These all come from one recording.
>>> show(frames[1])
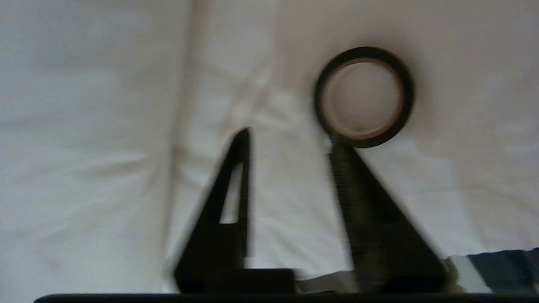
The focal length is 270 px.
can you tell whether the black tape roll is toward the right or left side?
right
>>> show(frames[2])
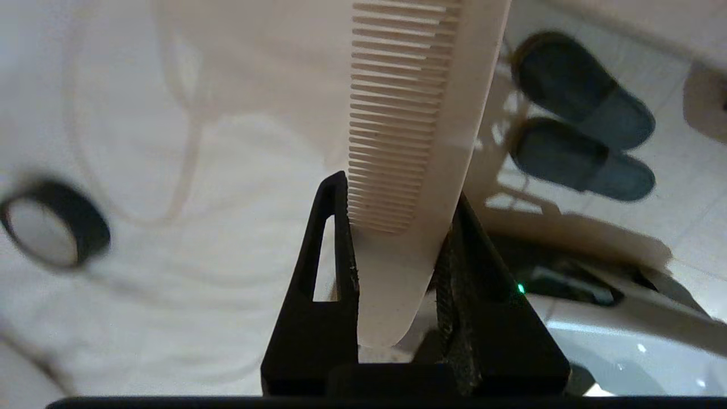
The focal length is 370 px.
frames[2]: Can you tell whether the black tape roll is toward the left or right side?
left
